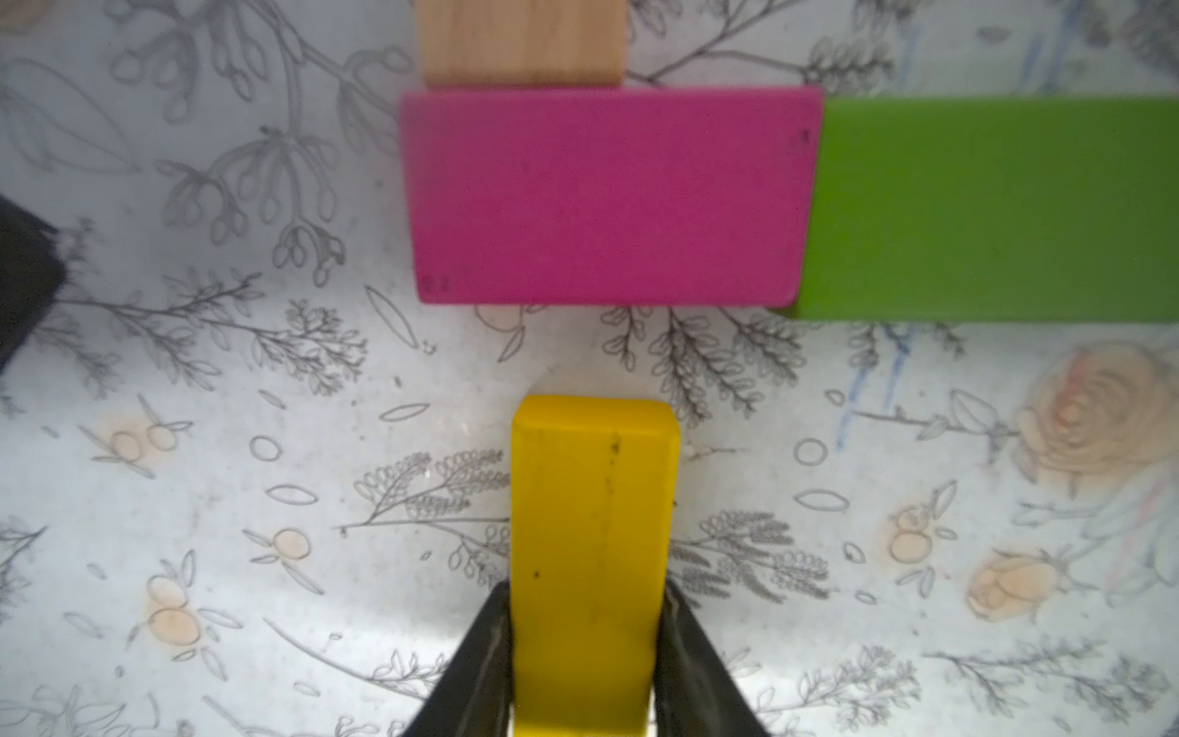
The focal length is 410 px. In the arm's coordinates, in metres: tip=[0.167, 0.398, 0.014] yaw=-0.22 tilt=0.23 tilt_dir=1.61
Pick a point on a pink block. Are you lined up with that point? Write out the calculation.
Pink block: pixel (610, 196)
Spot straight below the gripper: (586, 604)
Error right in the image ≈ 0.004 m
Error up in the image ≈ 0.080 m
Image right, in the arm's axes = (cos(yaw), sin(yaw)) = (cos(-0.22), sin(-0.22)) = (0.976, -0.218)
Image up, in the arm's axes = (-sin(yaw), cos(yaw)) = (0.218, 0.976)
Move = error right · image right + error up · image up = 0.004 · (0.976, -0.218) + 0.080 · (0.218, 0.976) = (0.021, 0.077) m
Target = tip + move = (0.167, 0.398) + (0.021, 0.077) = (0.188, 0.475) m
Distance to move = √(0.021² + 0.077²) = 0.080 m
Lined up (within 0.02 m)? 0.080 ≥ 0.02, so no
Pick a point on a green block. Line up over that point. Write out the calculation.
Green block: pixel (995, 207)
Spot straight below the gripper: (586, 604)
Error right in the image ≈ 0.060 m
Error up in the image ≈ 0.079 m
Image right, in the arm's axes = (cos(yaw), sin(yaw)) = (cos(-0.22), sin(-0.22)) = (0.976, -0.218)
Image up, in the arm's axes = (-sin(yaw), cos(yaw)) = (0.218, 0.976)
Move = error right · image right + error up · image up = 0.060 · (0.976, -0.218) + 0.079 · (0.218, 0.976) = (0.076, 0.064) m
Target = tip + move = (0.167, 0.398) + (0.076, 0.064) = (0.243, 0.462) m
Distance to move = √(0.076² + 0.064²) = 0.099 m
Already lined up (within 0.02 m)? 0.099 ≥ 0.02, so no
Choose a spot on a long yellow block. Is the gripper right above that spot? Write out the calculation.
Long yellow block: pixel (593, 543)
Spot straight below the gripper: (586, 604)
Error right in the image ≈ 0.002 m
Error up in the image ≈ 0.023 m
Image right, in the arm's axes = (cos(yaw), sin(yaw)) = (cos(-0.22), sin(-0.22)) = (0.976, -0.218)
Image up, in the arm's axes = (-sin(yaw), cos(yaw)) = (0.218, 0.976)
Move = error right · image right + error up · image up = 0.002 · (0.976, -0.218) + 0.023 · (0.218, 0.976) = (0.007, 0.022) m
Target = tip + move = (0.167, 0.398) + (0.007, 0.022) = (0.174, 0.420) m
Distance to move = √(0.007² + 0.022²) = 0.023 m
Lined up (within 0.02 m)? 0.023 ≥ 0.02, so no
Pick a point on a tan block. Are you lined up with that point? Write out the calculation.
Tan block: pixel (520, 40)
Spot straight below the gripper: (586, 604)
Error right in the image ≈ -0.009 m
Error up in the image ≈ 0.099 m
Image right, in the arm's axes = (cos(yaw), sin(yaw)) = (cos(-0.22), sin(-0.22)) = (0.976, -0.218)
Image up, in the arm's axes = (-sin(yaw), cos(yaw)) = (0.218, 0.976)
Move = error right · image right + error up · image up = -0.009 · (0.976, -0.218) + 0.099 · (0.218, 0.976) = (0.013, 0.099) m
Target = tip + move = (0.167, 0.398) + (0.013, 0.099) = (0.180, 0.497) m
Distance to move = √(0.013² + 0.099²) = 0.100 m
Lined up (within 0.02 m)? 0.100 ≥ 0.02, so no
